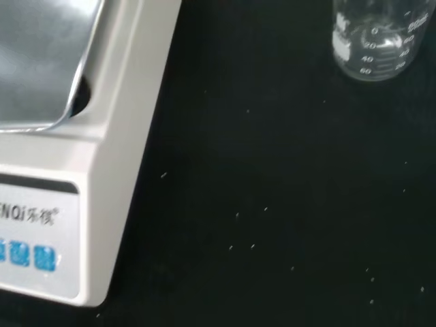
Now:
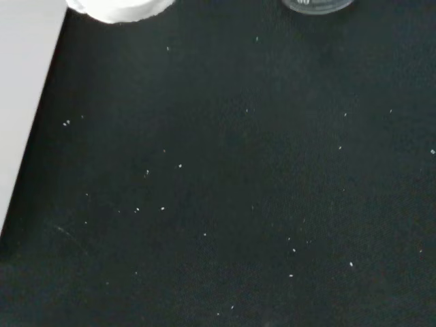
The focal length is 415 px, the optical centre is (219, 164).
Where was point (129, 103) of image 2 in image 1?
[217, 158]
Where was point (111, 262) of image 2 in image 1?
[212, 293]
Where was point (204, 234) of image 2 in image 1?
[293, 266]
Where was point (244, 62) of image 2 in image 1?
[314, 122]
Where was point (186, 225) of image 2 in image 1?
[276, 259]
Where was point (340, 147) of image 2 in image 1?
[404, 190]
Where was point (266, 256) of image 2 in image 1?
[349, 284]
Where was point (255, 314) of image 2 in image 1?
out of view
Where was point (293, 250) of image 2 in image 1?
[373, 278]
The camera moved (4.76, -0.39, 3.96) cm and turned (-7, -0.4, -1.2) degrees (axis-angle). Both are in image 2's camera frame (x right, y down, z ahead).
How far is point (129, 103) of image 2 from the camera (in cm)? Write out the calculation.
Same point in image 1: (217, 158)
Lens distortion: small
Without the rotation = (217, 158) rotated by (7, 0.4, 1.2) degrees = (221, 107)
Disparity in x = 221 - 129 = 92 px
Pixels from centre = 221 - 219 = 2 px
Depth = (focal length * move right - pixels from centre * move ahead) / disparity = (415 * 4.76 - 2 * 3.96) / 92 = (1975.4 - 7.92) / 92 = 1967.48 / 92 = 21.4 cm
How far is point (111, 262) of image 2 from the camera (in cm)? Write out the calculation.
Same point in image 1: (212, 293)
Lens distortion: small
Without the rotation = (212, 293) rotated by (7, 0.4, 1.2) degrees = (213, 239)
Disparity in x = 213 - 111 = 102 px
Pixels from centre = 213 - 219 = -6 px
Depth = (focal length * move right - pixels from centre * move ahead) / disparity = (415 * 4.76 - (-6) * 3.96) / 102 = (1975.4 - (-23.76)) / 102 = 1999.16 / 102 = 19.6 cm
